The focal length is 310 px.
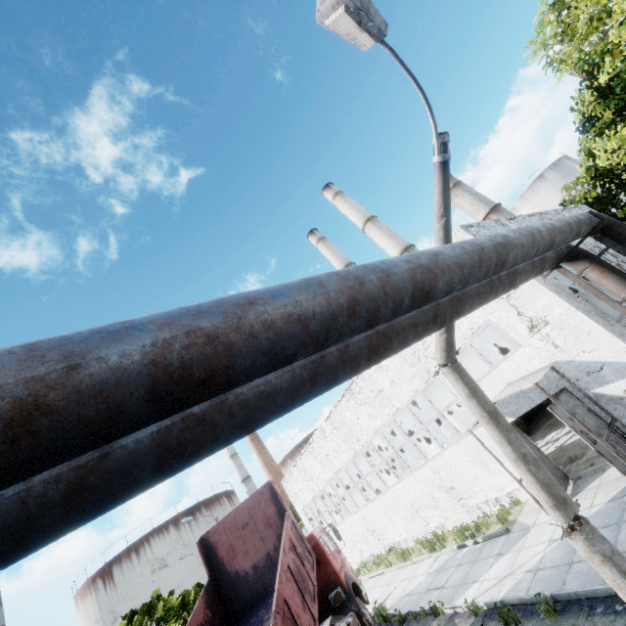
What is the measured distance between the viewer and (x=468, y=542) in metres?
11.5

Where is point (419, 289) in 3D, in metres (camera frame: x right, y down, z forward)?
(0.98, -0.22, 2.88)

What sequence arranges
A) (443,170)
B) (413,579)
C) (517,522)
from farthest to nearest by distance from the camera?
(413,579), (517,522), (443,170)

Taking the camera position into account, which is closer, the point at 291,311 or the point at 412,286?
the point at 291,311

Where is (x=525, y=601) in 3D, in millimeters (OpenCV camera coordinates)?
(4668, 6320, 6867)

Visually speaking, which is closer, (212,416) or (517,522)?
(212,416)

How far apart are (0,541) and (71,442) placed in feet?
3.12

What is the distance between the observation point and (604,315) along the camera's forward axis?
9.16 meters

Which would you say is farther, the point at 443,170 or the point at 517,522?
the point at 517,522

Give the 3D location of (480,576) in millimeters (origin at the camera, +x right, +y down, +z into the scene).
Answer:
(4945, 7770, 9227)

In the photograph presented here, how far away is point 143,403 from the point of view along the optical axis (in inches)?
58.4

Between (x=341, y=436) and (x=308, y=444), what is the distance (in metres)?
4.39

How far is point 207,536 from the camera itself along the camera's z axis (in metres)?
10.6

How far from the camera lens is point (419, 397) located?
36.8 metres

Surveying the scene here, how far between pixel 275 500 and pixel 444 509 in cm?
859

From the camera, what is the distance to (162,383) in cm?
152

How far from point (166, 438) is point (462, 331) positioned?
450 inches

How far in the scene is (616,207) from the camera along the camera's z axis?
2405cm

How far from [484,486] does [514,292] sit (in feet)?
26.2

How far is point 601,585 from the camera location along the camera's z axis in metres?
5.70

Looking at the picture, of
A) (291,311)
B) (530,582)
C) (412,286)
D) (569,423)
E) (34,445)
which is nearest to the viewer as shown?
(34,445)

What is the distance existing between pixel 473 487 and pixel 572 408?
588cm

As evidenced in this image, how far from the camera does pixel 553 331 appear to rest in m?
9.39
